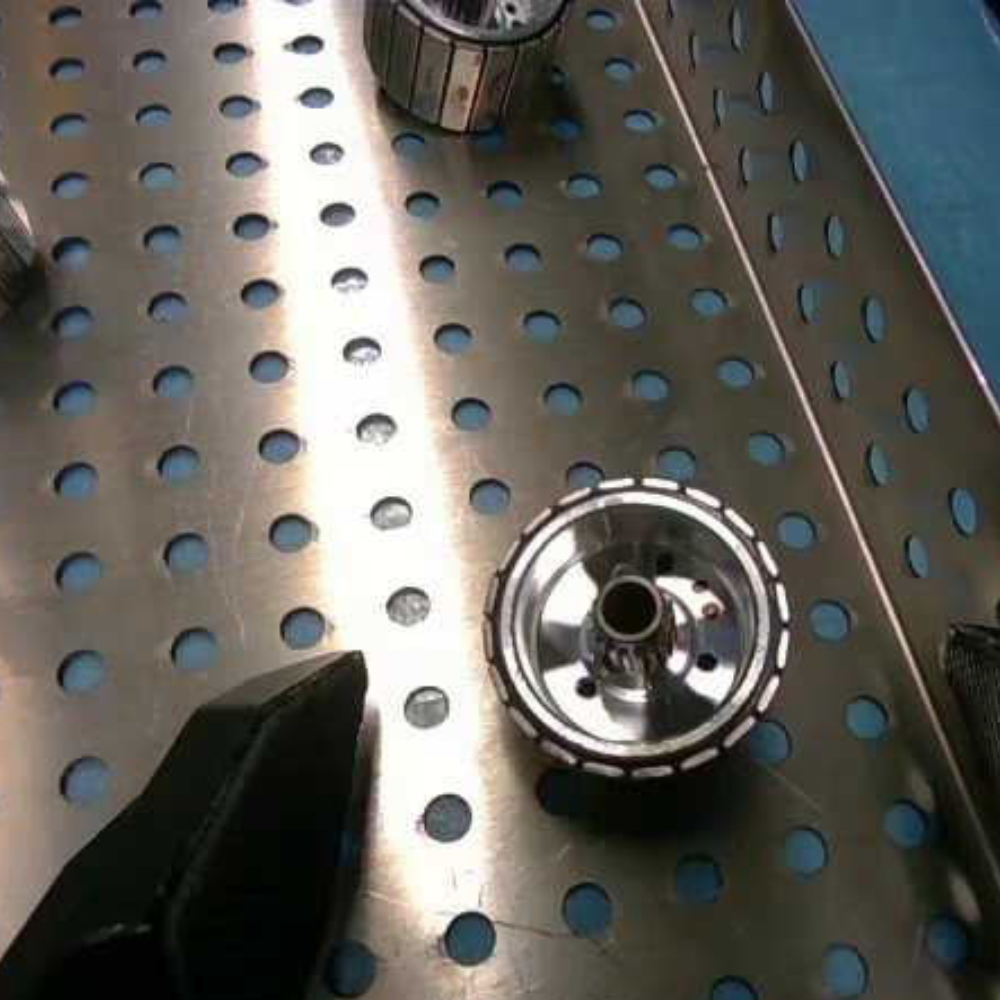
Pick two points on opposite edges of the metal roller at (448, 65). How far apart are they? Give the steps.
Physical size ≈ 3.0 cm
Edge pixels: (371, 65), (547, 65)
Apparent size = 547 − 371 = 176 px
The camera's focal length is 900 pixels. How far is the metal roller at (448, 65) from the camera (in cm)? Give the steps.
Distance = focal length × physical size / apparent size = 900 × 3.0 / 176 = 15.3 cm
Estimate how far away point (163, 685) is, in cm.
11.4
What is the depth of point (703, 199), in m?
0.153
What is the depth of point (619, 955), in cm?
10.3
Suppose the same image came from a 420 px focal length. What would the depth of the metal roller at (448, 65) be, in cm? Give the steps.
Distance = focal length × physical size / apparent size = 420 × 3.0 / 176 = 7.2 cm
